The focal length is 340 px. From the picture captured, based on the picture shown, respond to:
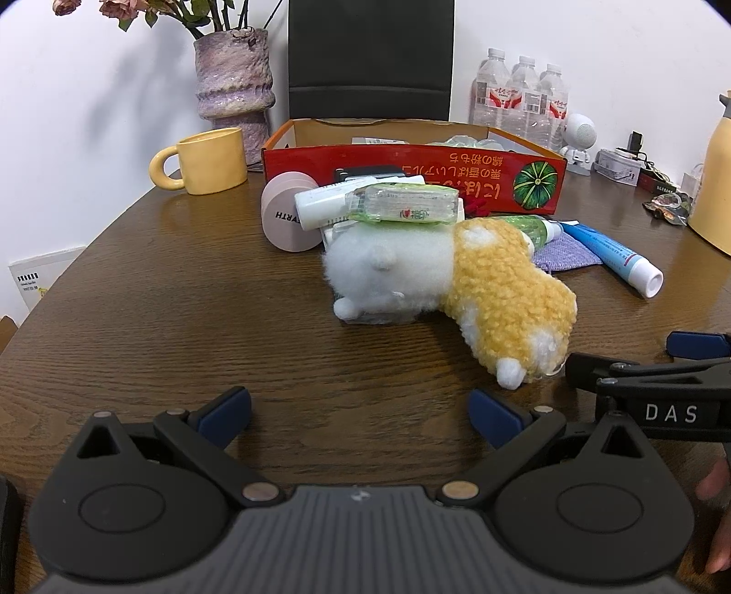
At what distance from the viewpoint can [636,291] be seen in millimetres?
231

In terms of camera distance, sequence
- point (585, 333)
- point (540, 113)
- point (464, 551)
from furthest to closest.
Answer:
point (540, 113) > point (585, 333) > point (464, 551)

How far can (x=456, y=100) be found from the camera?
1.814 feet

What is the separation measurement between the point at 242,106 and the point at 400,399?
1.596 feet

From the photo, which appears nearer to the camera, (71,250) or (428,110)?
(428,110)

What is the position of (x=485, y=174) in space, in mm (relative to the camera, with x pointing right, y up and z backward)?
(124, 135, -311)

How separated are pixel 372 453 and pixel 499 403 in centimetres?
5.7

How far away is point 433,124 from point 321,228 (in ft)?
1.163

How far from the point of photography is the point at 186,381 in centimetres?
16.2

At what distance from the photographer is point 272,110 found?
0.532 meters

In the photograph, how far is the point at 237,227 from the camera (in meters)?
0.308

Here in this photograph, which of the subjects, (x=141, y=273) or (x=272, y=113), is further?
(x=272, y=113)

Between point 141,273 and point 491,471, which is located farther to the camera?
point 141,273

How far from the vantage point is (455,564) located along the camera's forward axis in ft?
0.132

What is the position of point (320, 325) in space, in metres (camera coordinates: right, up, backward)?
(-0.024, -0.009, -0.198)

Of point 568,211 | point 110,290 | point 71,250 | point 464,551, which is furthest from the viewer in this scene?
point 71,250

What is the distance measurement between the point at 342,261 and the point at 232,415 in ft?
0.293

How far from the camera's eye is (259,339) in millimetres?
189

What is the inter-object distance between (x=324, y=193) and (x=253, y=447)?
169 mm

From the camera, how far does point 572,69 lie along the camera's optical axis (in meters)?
0.489

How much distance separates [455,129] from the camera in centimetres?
47.6

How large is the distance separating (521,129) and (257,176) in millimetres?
497

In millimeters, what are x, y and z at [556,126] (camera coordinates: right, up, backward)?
(394, 370, -541)
